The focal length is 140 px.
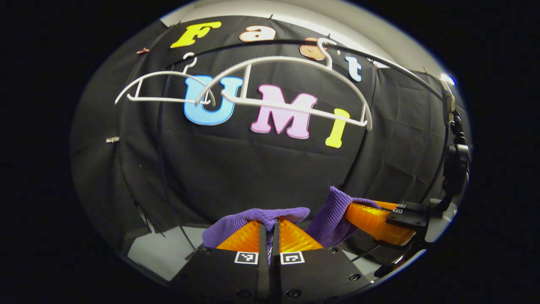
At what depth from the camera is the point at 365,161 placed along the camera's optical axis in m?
0.927

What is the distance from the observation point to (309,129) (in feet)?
2.507

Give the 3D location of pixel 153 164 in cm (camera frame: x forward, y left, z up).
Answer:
(64.1, 76.2, -8.3)

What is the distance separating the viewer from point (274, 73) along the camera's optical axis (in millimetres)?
622

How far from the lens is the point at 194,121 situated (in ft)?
1.997

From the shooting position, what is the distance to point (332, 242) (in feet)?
0.452

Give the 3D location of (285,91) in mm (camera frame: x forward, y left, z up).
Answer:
(668, -89, 390)

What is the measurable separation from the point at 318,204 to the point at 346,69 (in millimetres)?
1269

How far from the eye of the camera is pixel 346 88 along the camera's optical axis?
731 mm

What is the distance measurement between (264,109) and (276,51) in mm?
447

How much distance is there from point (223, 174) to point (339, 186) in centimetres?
94.1

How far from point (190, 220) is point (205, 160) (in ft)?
2.052

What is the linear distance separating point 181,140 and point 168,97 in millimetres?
307

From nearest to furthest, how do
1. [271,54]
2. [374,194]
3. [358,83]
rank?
[271,54]
[358,83]
[374,194]

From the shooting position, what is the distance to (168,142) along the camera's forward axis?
610 mm

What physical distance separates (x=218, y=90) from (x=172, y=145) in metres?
0.427

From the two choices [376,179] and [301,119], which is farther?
[376,179]

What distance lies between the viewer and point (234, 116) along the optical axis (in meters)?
0.645

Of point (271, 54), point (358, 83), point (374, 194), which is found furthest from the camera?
point (374, 194)

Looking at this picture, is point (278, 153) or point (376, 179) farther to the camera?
point (376, 179)

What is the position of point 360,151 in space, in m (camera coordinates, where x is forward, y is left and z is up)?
(0.945, -0.758, 0.023)

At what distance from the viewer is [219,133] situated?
2.144 feet

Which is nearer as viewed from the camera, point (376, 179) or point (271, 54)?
point (271, 54)
